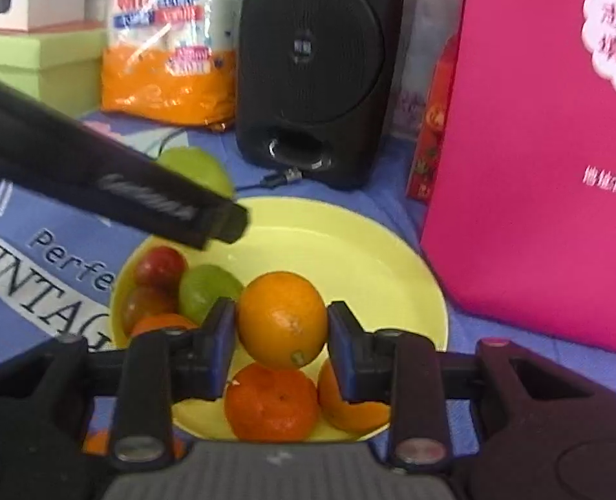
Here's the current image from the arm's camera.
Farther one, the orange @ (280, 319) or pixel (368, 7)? Of the orange @ (280, 319) and pixel (368, 7), the more remote from the camera is pixel (368, 7).
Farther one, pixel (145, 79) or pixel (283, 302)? Of pixel (145, 79) and pixel (283, 302), the more remote from the camera is pixel (145, 79).
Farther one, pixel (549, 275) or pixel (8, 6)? Of pixel (549, 275) and pixel (8, 6), the more remote from the camera is pixel (8, 6).
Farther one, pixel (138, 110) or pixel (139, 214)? Of pixel (138, 110) and pixel (139, 214), the more remote from the camera is pixel (138, 110).
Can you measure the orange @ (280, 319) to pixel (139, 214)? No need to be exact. The distance from the orange @ (280, 319) to pixel (139, 214) is 5 centimetres.
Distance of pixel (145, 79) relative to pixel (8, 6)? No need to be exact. distance from pixel (8, 6) to pixel (145, 79) is roughly 21 centimetres
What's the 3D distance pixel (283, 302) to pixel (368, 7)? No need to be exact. As the crow flies, pixel (283, 302) to pixel (368, 7) is 26 centimetres.
